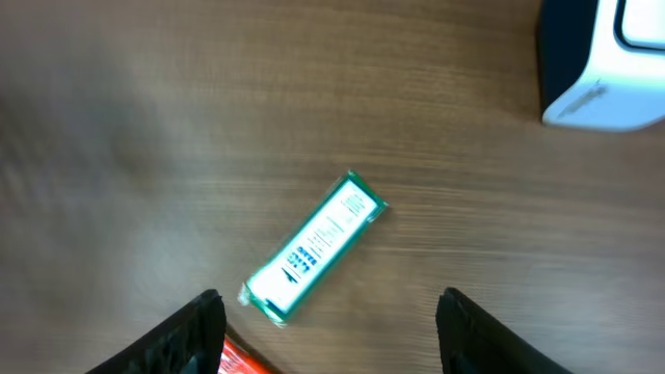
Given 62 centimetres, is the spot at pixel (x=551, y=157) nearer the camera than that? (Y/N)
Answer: Y
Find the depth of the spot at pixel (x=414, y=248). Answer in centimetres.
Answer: Looks like 23.3 centimetres.
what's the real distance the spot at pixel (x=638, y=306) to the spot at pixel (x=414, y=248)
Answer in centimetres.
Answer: Just about 16.7 centimetres.
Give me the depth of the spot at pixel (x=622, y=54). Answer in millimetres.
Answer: The depth is 205 millimetres.
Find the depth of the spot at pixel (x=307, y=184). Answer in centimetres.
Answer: 23.6 centimetres or so.
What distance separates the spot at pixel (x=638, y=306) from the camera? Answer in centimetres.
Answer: That's 23.7 centimetres.
